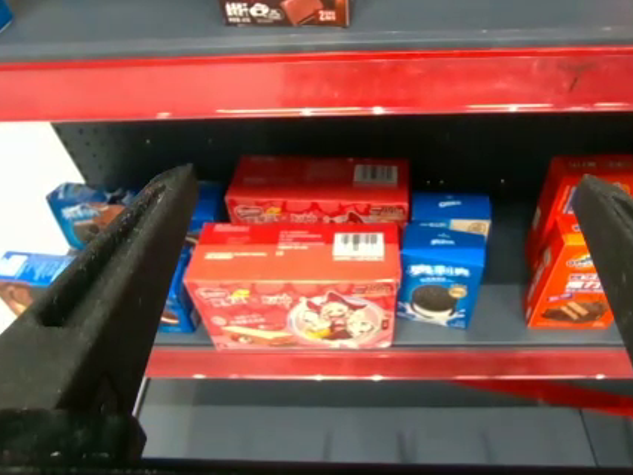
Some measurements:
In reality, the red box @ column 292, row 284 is six inches wide.
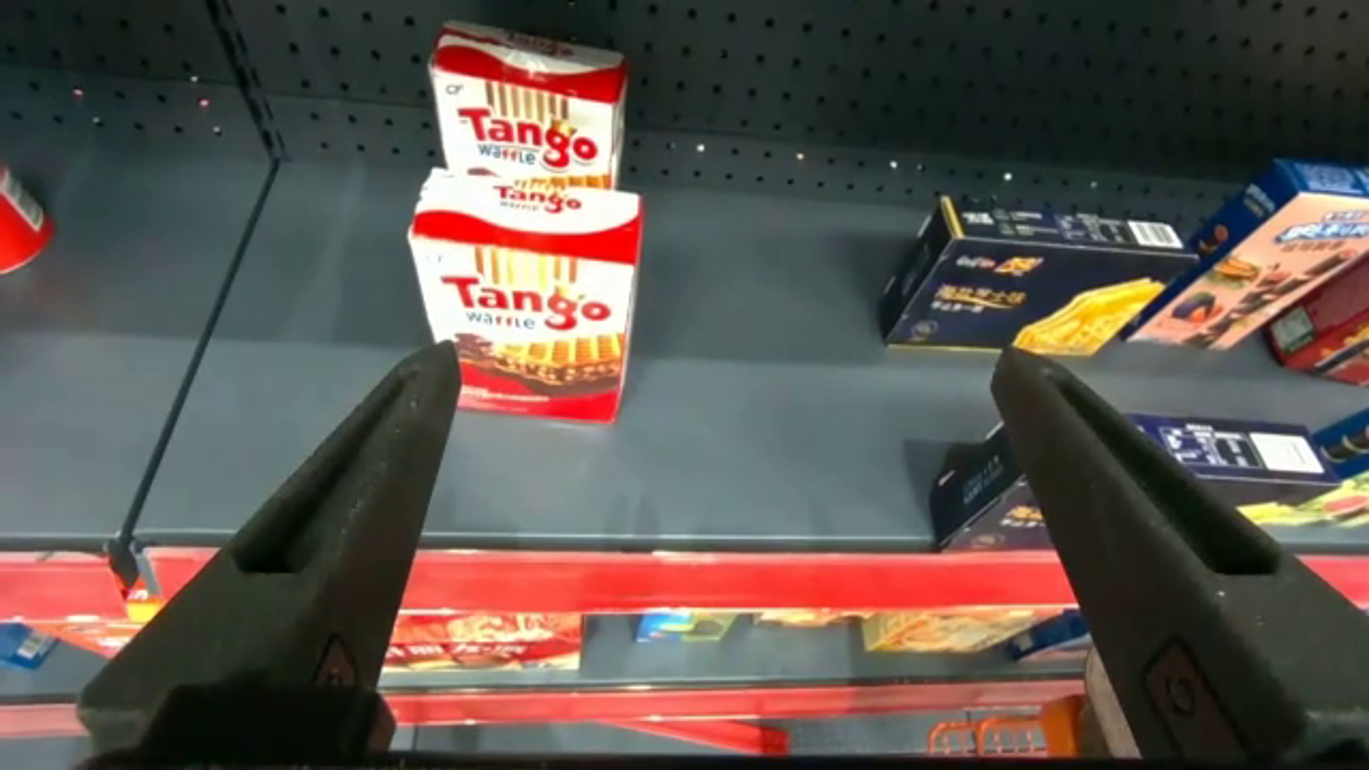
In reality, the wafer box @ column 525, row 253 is four inches wide.
